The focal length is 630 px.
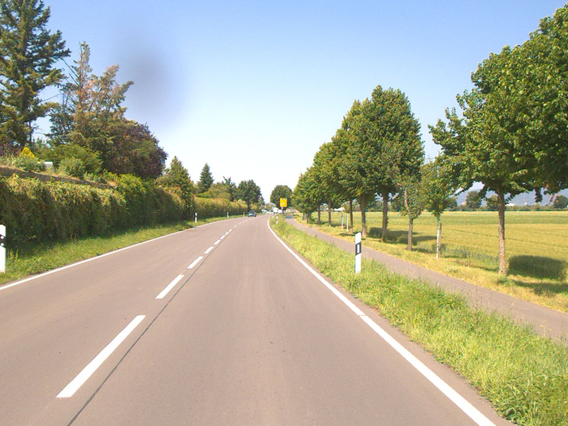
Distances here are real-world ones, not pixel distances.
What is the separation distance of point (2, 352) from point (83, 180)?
75.3ft

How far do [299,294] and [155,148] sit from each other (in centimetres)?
3647

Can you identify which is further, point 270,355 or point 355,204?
point 355,204

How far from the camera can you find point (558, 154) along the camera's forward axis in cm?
1650

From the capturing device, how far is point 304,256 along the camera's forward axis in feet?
72.2

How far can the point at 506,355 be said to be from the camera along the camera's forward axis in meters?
6.31

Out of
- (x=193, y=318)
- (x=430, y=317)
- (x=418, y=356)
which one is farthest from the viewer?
(x=193, y=318)

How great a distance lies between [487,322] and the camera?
8.13 m

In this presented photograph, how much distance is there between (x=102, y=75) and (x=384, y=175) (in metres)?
20.7

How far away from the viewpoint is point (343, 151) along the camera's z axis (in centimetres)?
5566

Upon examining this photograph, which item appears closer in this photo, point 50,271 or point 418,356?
point 418,356

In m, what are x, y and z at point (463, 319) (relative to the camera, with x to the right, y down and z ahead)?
(2.27, 1.28, 8.02)

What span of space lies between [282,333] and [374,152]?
38.9 meters

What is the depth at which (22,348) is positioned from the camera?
275 inches

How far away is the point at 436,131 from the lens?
2517cm

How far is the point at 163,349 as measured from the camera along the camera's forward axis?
22.7 feet

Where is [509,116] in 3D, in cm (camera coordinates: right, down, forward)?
(593, -244, 1674)

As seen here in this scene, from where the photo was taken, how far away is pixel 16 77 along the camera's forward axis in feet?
122

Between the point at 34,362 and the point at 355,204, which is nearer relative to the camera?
the point at 34,362

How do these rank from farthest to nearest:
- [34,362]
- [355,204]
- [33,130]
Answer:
[355,204] > [33,130] > [34,362]

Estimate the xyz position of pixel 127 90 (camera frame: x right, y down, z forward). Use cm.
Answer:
(-1012, -754, 4017)

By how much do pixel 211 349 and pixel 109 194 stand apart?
25.7 meters

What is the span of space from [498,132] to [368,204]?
127ft
